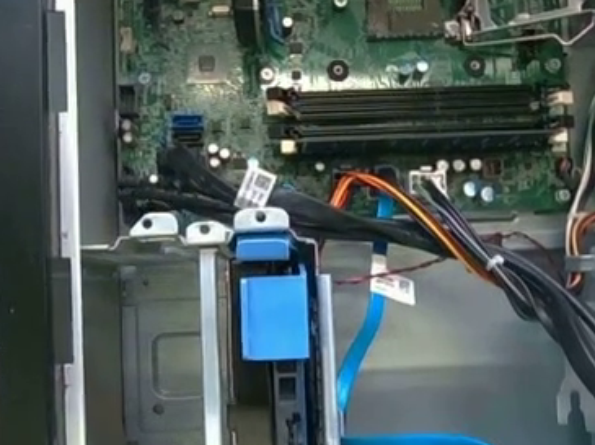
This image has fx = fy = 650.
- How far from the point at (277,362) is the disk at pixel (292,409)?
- roughly 1.6 centimeters
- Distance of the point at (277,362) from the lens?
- roughly 20.7 centimeters
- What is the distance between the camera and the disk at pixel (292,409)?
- roughly 20.7 centimeters
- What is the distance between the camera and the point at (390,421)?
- roughly 36.0 centimeters
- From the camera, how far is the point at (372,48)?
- roughly 36.1 centimeters
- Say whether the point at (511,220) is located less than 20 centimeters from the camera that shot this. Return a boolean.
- false
